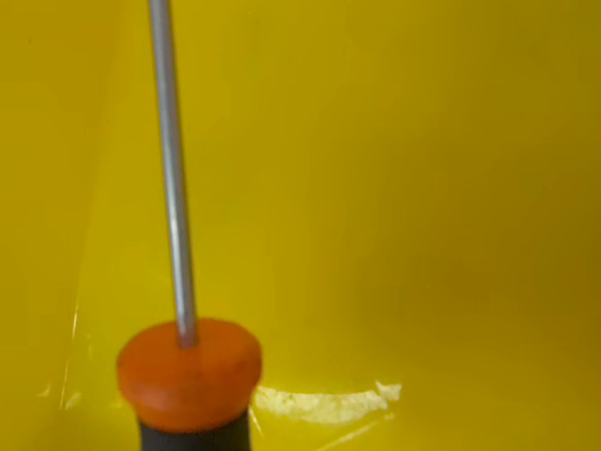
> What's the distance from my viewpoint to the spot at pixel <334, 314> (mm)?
156 mm
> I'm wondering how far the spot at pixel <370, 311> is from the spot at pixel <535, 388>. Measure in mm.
37 mm
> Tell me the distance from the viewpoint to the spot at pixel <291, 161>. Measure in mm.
156 mm
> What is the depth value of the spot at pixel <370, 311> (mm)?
152 mm
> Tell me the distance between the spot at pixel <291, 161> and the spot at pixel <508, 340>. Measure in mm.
62 mm
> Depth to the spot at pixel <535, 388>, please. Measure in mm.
138 mm
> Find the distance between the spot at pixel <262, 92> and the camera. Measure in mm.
157 mm
